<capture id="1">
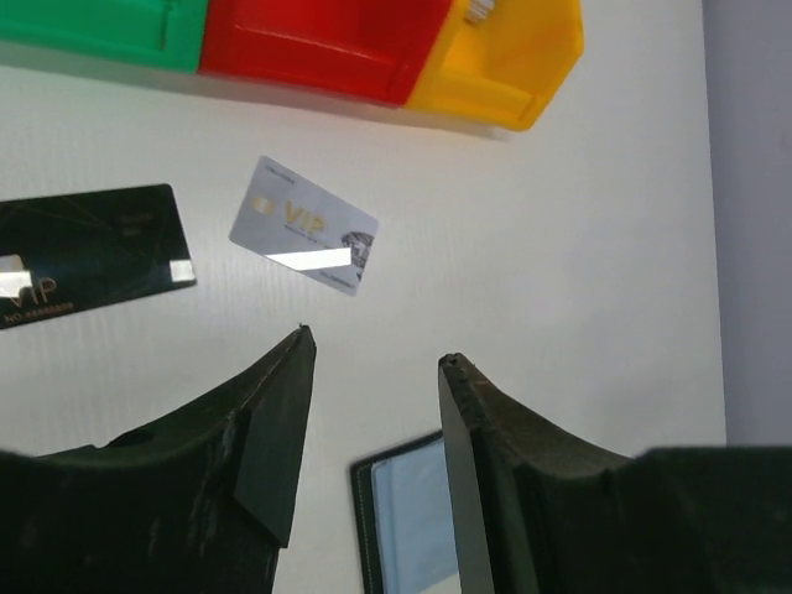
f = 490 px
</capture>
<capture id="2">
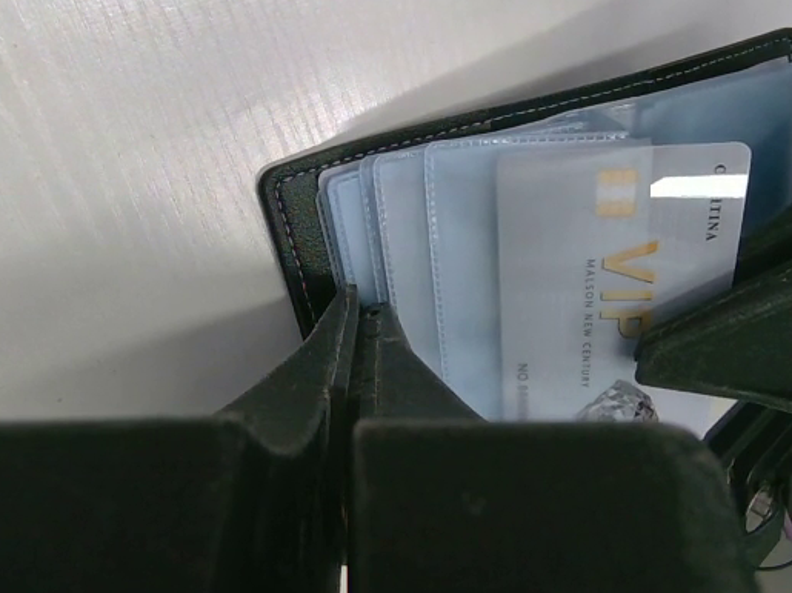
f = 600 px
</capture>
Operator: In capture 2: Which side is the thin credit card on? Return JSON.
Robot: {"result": "right"}
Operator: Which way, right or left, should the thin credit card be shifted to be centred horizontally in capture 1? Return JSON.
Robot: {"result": "right"}
